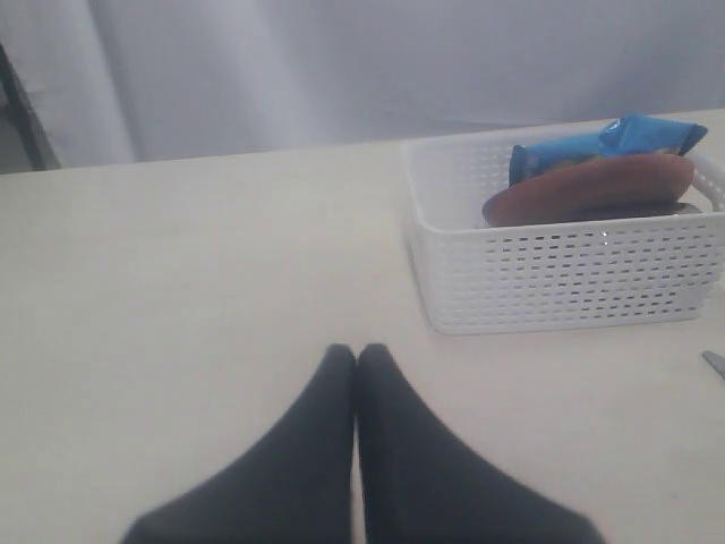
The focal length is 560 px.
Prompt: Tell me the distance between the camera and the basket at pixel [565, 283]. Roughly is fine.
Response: 368 mm.

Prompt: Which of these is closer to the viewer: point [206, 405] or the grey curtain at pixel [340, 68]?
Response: Point [206, 405].

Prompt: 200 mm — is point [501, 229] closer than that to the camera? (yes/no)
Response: No.

